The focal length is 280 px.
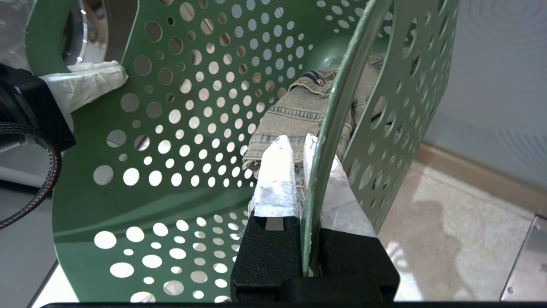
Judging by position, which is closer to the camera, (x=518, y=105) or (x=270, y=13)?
(x=270, y=13)

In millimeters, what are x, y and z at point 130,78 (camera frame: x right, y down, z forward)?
(-130, -67, 245)

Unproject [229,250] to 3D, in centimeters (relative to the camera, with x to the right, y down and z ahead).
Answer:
(-5.0, 10.9, 30.3)

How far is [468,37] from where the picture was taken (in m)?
0.417

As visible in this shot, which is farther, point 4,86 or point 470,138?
point 470,138

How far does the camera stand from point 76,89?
197 millimetres

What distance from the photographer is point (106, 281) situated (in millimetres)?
211

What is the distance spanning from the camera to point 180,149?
1.039 feet

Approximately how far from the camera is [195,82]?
30.1 cm

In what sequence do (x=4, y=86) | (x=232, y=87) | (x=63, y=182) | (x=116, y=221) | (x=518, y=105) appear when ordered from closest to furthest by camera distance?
(x=4, y=86), (x=63, y=182), (x=116, y=221), (x=232, y=87), (x=518, y=105)

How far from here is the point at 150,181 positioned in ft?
0.982

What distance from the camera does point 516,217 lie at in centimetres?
56.6

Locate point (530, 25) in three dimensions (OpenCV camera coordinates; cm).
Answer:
(34.0, -16.9, 35.8)

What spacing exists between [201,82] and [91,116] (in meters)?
0.117

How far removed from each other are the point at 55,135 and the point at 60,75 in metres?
0.045

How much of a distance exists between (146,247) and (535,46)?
56.5cm

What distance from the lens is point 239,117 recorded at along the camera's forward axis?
373 mm

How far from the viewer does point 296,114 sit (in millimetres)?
360

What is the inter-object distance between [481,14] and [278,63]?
0.293 metres

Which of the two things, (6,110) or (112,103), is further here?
(112,103)

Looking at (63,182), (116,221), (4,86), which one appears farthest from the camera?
(116,221)

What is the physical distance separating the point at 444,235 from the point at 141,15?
678 mm
